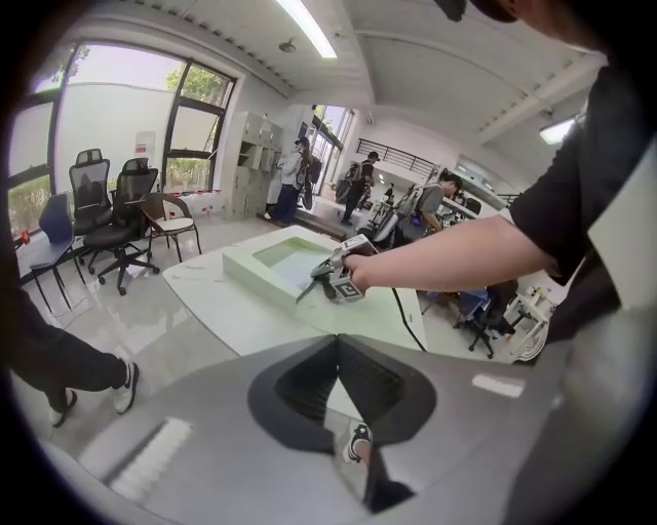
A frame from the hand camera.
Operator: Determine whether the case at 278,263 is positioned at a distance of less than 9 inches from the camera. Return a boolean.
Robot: false
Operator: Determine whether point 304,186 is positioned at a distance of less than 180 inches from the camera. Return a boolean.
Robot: true
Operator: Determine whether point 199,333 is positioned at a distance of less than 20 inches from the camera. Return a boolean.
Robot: true
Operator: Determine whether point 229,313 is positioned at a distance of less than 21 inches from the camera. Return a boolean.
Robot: true
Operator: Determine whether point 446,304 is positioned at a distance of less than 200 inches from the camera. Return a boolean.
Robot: true
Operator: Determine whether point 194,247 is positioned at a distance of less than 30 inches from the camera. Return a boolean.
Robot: false
